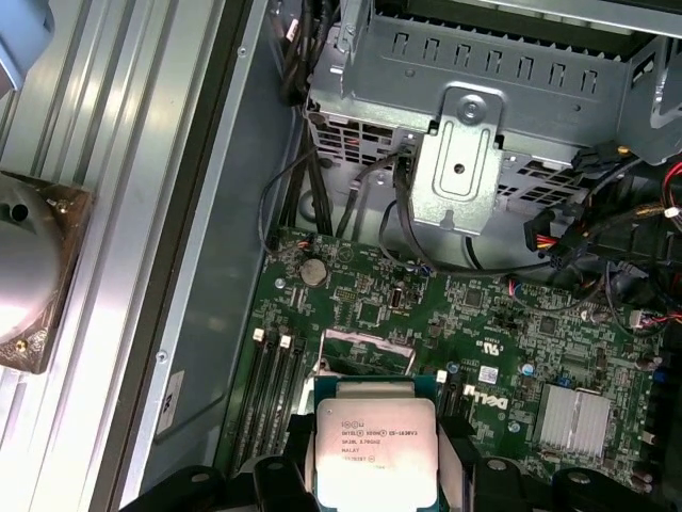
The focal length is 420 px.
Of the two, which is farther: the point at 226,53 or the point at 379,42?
the point at 379,42

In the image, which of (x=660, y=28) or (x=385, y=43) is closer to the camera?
(x=660, y=28)

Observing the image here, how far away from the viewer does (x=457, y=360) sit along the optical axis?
12.42 inches

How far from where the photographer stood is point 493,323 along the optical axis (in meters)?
0.317

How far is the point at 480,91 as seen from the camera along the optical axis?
0.818ft

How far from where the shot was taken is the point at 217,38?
0.187m

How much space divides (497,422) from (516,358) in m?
0.049

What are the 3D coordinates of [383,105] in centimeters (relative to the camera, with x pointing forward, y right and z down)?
(25.2, 2.5, -9.3)

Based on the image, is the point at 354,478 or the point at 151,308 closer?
the point at 354,478

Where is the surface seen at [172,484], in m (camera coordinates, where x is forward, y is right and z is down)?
(0.097, -0.039, 0.052)

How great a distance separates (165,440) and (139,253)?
19.1 centimetres

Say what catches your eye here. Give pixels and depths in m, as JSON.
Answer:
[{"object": "green motherboard", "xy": [426, 309], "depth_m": 0.320}]

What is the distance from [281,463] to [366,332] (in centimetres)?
21.6

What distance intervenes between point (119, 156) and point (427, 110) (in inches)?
10.67

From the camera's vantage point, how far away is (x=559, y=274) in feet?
1.085

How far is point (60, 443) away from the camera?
1.145 feet

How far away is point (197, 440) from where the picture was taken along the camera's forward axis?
0.269 m

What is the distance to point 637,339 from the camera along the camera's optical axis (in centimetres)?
31.0
